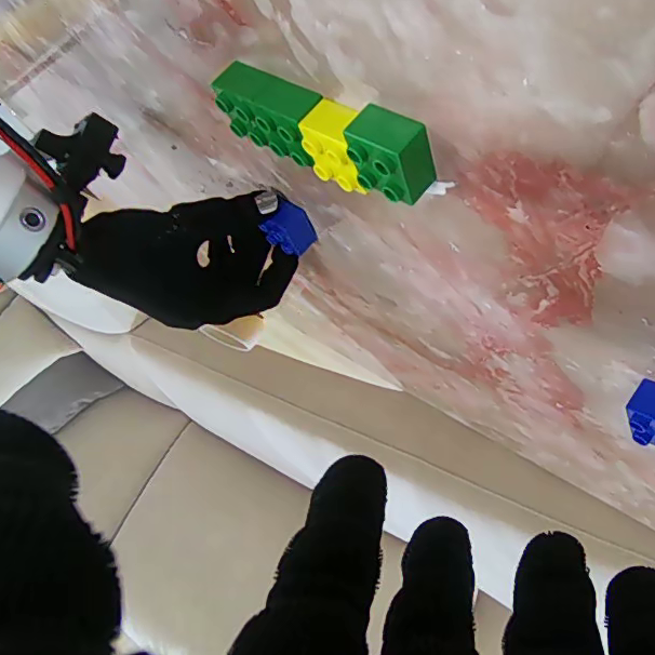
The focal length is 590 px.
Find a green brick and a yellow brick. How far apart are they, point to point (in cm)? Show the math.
Green brick: pixel (386, 137), depth ~ 24.5 cm
Yellow brick: pixel (329, 119), depth ~ 26.3 cm
Gap in the image plane ~ 3.0 cm
Depth gap = 26.3 - 24.5 = 1.8 cm
Total distance = sqrt(gap in the image plane**2 + depth gap**2) = sqrt(3.0**2 + 1.8**2) = 3.5 cm
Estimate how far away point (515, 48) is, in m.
0.18
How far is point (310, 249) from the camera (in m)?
0.44
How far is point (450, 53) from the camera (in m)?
0.20
